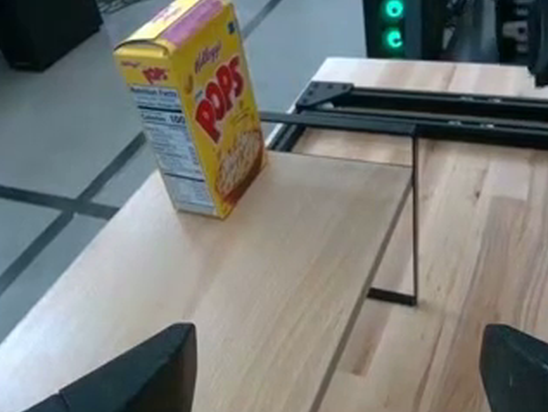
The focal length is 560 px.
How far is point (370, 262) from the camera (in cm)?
33.6
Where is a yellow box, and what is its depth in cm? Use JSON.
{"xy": [182, 56], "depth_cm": 31.3}
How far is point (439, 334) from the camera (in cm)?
46.8
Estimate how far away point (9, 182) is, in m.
2.353
